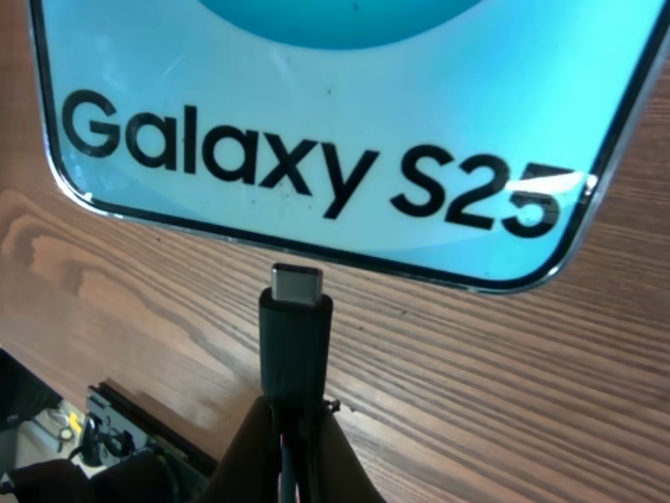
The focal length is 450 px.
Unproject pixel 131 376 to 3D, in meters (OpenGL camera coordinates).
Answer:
(-0.217, -0.134, -0.465)

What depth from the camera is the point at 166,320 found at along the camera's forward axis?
1.414 feet

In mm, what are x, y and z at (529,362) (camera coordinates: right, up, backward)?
(111, -64, -271)

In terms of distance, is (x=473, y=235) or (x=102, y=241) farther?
(x=102, y=241)

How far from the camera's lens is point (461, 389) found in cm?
29.1

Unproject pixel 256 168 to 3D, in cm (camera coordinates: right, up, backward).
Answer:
(-1.0, 1.0, -5.4)

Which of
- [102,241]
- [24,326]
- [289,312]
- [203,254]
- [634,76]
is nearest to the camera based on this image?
[634,76]

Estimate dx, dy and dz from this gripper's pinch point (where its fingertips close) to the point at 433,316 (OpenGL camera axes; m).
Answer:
(0.072, -0.007, -0.204)

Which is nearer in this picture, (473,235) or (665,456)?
(473,235)

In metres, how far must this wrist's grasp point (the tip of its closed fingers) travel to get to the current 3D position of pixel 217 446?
0.35

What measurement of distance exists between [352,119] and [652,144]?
24.8 centimetres

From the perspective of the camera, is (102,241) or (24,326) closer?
(102,241)

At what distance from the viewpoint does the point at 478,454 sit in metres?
0.29

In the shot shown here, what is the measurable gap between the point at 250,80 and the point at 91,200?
2.8cm

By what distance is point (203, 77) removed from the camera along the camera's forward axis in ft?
0.17

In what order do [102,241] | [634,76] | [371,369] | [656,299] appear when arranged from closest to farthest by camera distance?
[634,76] < [656,299] < [371,369] < [102,241]

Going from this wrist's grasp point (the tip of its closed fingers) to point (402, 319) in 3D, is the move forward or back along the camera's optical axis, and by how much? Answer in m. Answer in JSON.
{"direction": "forward", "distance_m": 0.215}

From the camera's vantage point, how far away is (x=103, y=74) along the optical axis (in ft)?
0.17

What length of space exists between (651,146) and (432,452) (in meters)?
0.22

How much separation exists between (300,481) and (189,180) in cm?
6.3

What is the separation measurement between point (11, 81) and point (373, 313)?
0.60 m

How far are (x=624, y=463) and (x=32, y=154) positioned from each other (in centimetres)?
67.0

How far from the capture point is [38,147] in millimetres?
548

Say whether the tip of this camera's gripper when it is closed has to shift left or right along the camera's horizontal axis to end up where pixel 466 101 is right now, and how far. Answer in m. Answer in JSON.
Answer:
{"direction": "right", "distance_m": 0.023}

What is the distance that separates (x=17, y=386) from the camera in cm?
178.7

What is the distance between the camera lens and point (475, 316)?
0.28 m

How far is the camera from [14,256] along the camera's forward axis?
59.3 centimetres
